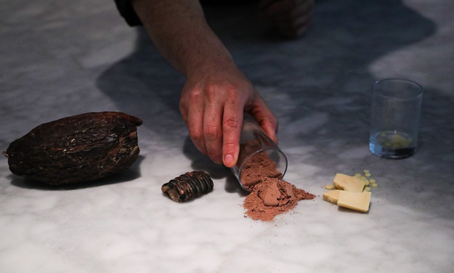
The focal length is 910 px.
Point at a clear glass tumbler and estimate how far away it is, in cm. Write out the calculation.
Pixel: (395, 118)
Edge pixels: (391, 157), (398, 78)
Apparent span = sqrt((398 - 391)^2 + (157 - 78)^2) = 79 px
Physical span: about 9.1 cm
Distance = focal length * physical span / apparent span = 910 * 9.1 / 79 = 104.8 cm
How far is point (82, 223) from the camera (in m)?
0.945
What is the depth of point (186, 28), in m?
1.102
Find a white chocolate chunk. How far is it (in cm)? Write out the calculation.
Pixel: (354, 200)
Edge pixels: (338, 198), (370, 202)
Apparent span = sqrt((370 - 338)^2 + (202 - 198)^2) = 32 px
Physical span: about 3.3 cm
Distance = focal length * physical span / apparent span = 910 * 3.3 / 32 = 93.8 cm
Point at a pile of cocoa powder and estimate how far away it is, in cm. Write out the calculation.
Pixel: (268, 189)
Edge pixels: (247, 162), (286, 211)
Apparent span = sqrt((286 - 247)^2 + (211 - 162)^2) = 63 px
Physical span: about 6.6 cm
Distance = focal length * physical span / apparent span = 910 * 6.6 / 63 = 95.3 cm
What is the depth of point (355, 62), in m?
1.283
